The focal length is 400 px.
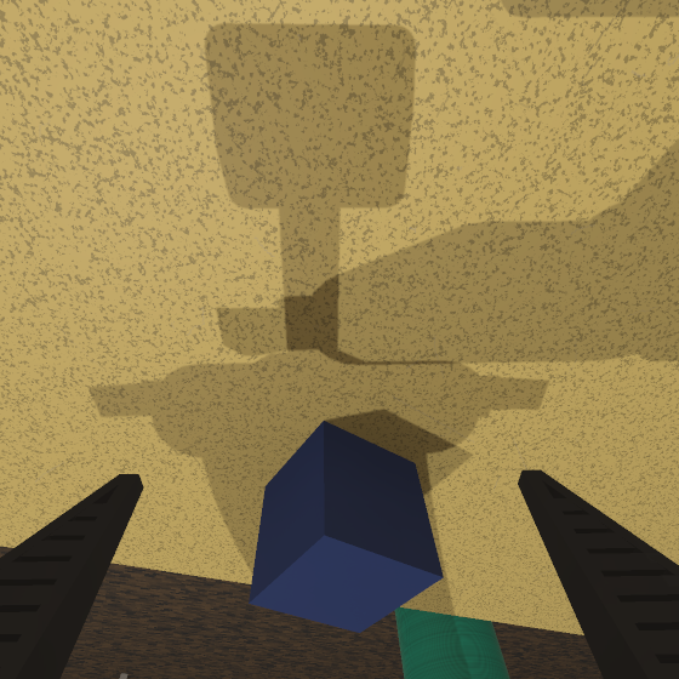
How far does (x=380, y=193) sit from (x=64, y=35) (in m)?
0.072

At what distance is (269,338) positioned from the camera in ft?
0.392

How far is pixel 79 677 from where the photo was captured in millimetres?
1833

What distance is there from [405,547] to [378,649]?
214.9cm

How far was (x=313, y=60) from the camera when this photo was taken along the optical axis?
0.083m

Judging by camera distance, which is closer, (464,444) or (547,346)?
(547,346)

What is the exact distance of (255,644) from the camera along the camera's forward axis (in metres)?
1.715

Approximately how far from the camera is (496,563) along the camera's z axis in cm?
19.4

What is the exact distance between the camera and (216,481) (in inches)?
6.06

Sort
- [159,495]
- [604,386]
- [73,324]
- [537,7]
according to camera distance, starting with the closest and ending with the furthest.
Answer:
[537,7], [73,324], [604,386], [159,495]

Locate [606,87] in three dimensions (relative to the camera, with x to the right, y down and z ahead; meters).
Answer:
(0.059, -0.056, 0.088)

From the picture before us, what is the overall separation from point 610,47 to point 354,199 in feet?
0.202

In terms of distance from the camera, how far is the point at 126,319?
0.375 ft

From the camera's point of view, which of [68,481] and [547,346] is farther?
[68,481]

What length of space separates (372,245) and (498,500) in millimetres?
126

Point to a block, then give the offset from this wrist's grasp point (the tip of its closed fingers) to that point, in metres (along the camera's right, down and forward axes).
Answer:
[343, 534], offset (0.003, 0.021, 0.019)

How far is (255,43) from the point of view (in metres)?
0.081

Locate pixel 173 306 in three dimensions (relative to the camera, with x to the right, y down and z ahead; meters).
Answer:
(-0.047, -0.009, 0.112)
